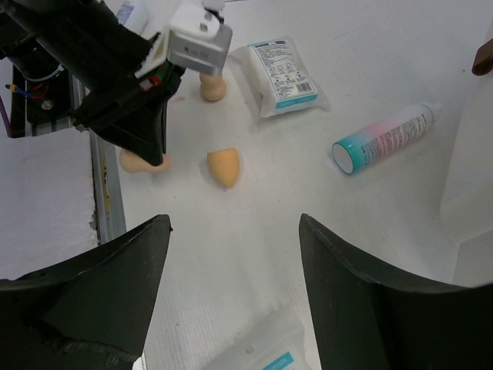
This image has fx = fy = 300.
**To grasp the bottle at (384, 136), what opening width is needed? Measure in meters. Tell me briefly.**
A gripper closing on the bottle at (384, 136) needs an opening of about 0.039 meters.

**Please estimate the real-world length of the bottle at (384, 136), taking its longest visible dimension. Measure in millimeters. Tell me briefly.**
The longest measurement of the bottle at (384, 136) is around 157 millimeters.

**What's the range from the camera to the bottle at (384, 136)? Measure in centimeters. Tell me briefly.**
In this image, the depth of the bottle at (384, 136) is roughly 36.4 centimeters.

